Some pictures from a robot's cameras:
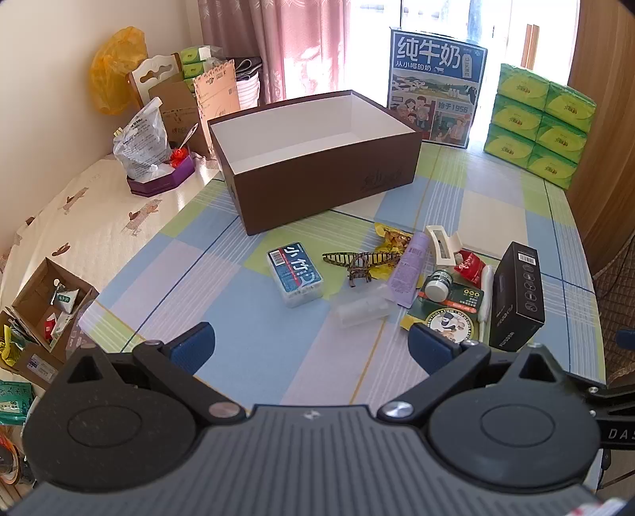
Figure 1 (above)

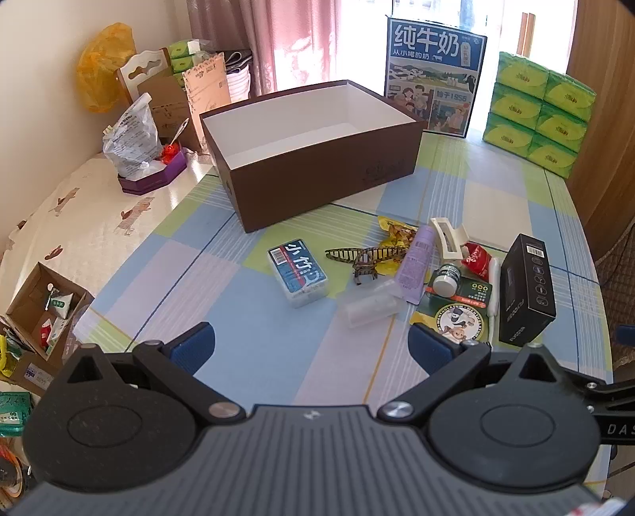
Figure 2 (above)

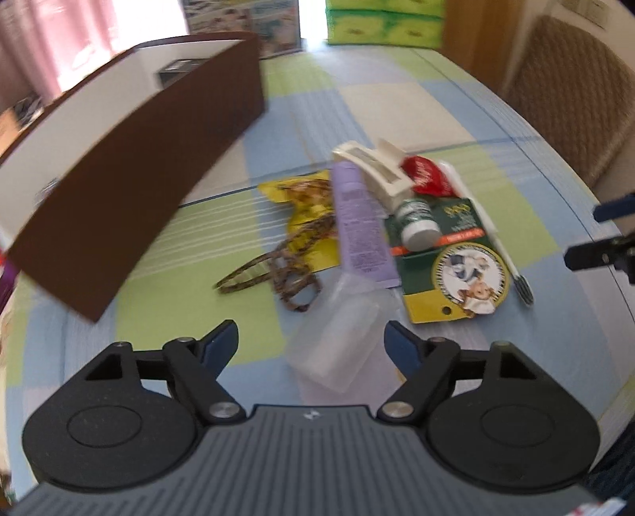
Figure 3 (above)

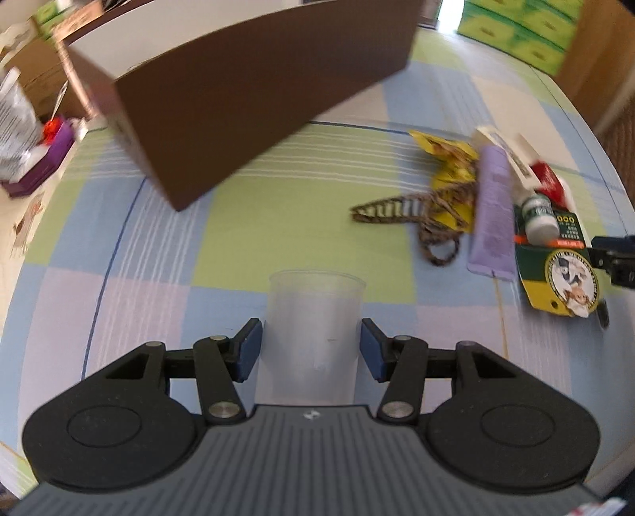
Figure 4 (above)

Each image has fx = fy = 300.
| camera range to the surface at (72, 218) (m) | 0.20 |
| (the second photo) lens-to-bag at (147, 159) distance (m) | 1.06 |
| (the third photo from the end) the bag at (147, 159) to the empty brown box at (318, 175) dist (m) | 0.98 |
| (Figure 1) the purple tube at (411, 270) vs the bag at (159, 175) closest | purple tube |
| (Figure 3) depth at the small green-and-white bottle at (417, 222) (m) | 0.22 |
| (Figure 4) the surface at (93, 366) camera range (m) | 0.15 |
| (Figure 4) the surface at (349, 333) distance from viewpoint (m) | 0.13 |
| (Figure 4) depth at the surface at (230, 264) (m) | 0.19 |
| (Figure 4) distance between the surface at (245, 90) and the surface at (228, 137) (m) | 0.04 |
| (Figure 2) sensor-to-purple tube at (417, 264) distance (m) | 0.37 |
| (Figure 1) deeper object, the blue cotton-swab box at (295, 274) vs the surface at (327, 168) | surface at (327, 168) |
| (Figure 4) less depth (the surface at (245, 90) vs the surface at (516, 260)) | surface at (245, 90) |
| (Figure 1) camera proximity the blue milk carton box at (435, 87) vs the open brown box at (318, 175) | open brown box |
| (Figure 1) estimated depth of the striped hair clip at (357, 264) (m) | 0.42 |
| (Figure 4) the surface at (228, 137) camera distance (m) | 0.19 |
